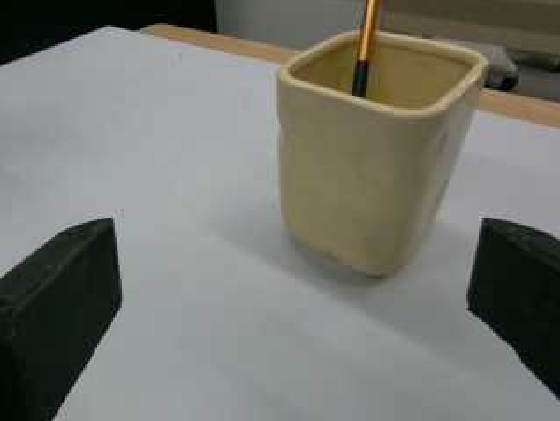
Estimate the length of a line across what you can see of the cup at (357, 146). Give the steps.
Real size ≈ 12.7 cm
Endpoints: (322, 252), (395, 34)
Size in the image = √((395 − 322)² + (252 − 34)²) = 230 px
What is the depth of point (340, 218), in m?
0.198
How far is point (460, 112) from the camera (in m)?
0.167
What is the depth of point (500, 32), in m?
1.170
